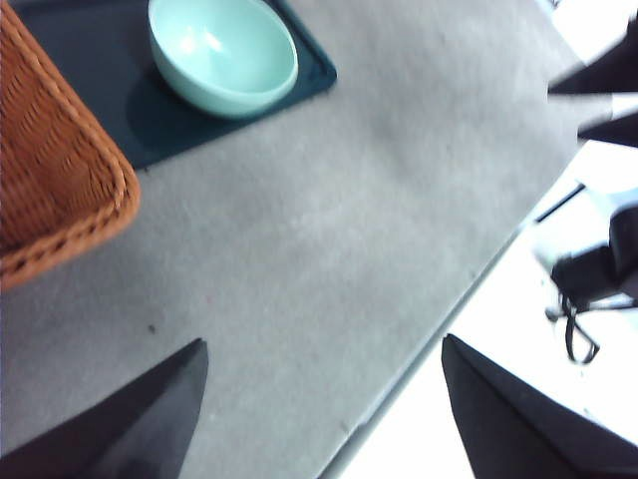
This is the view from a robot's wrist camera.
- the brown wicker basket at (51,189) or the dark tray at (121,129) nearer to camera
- The brown wicker basket.
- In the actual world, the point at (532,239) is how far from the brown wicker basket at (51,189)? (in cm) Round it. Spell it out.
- Fifty centimetres.
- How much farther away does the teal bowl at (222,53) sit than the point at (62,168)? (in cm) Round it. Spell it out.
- Fourteen centimetres.
